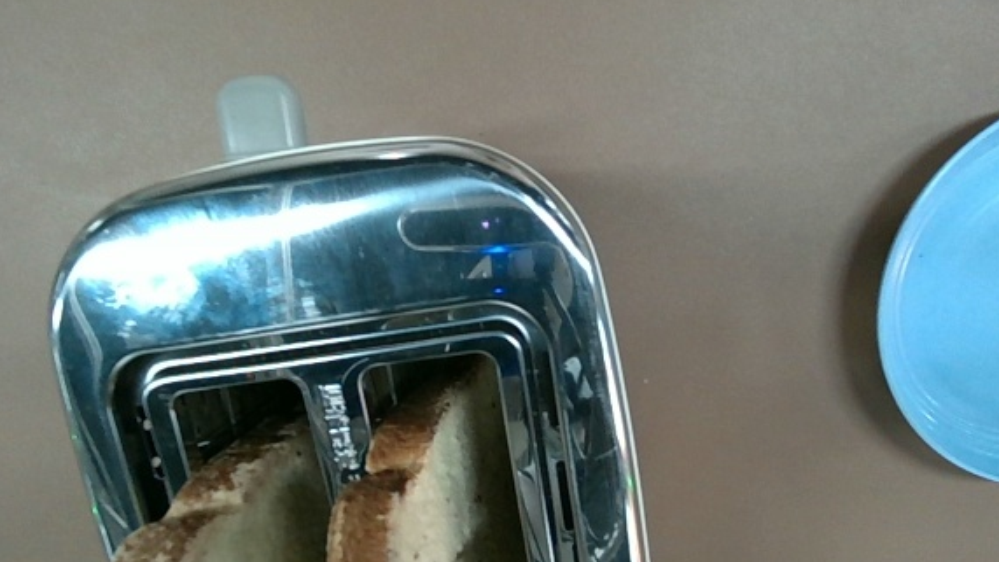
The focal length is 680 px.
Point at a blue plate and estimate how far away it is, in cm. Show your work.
Pixel: (978, 295)
Edge pixels: (978, 137), (978, 473)
Apparent span = 473 - 137 = 336 px
Physical span ≈ 17.1 cm
Depth = focal length · physical span / apparent span = 680 · 17.1 / 336 = 34.6 cm
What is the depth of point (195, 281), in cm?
17.0
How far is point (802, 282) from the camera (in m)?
0.350
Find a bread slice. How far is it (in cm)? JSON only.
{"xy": [426, 555], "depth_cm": 17.1}
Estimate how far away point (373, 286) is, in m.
0.169
